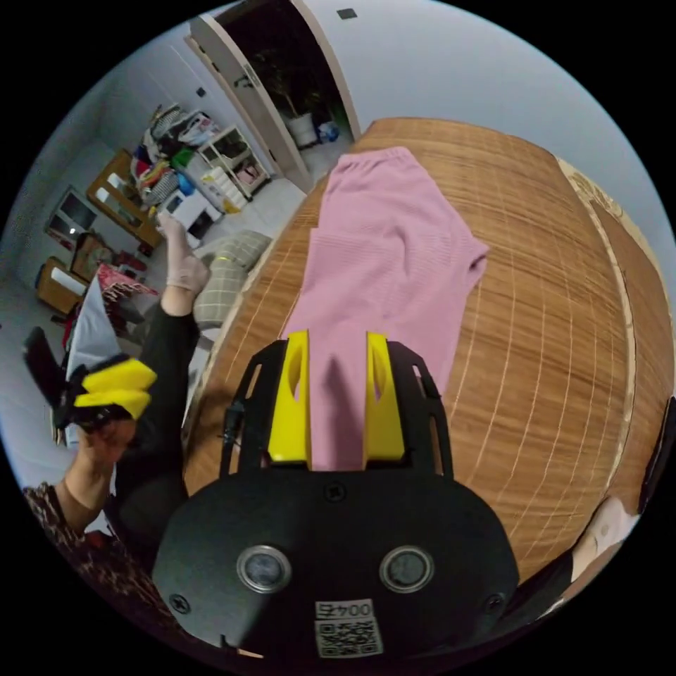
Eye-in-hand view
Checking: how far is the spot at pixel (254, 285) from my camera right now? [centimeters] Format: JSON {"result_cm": 35.8}
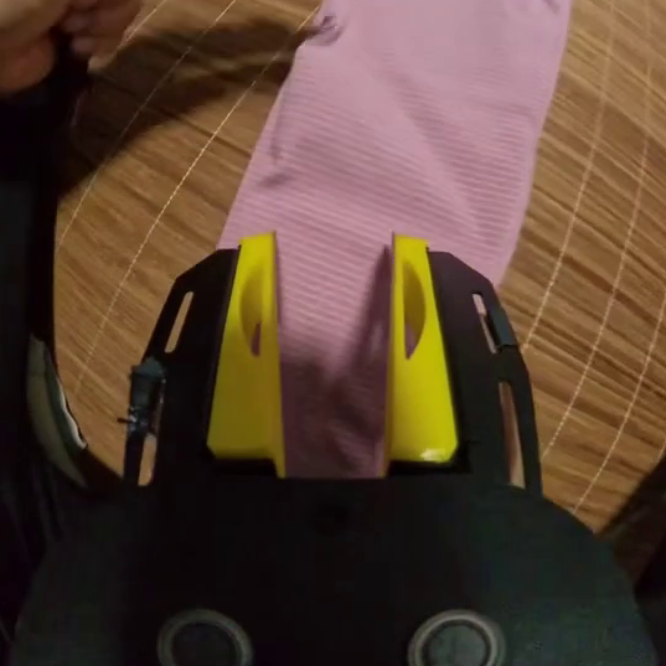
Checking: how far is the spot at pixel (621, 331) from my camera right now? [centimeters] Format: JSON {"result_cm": 22.4}
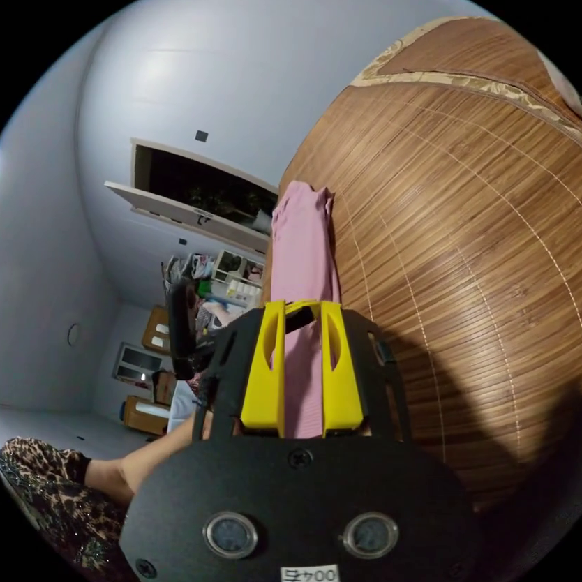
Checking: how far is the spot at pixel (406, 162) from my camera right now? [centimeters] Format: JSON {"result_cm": 23.8}
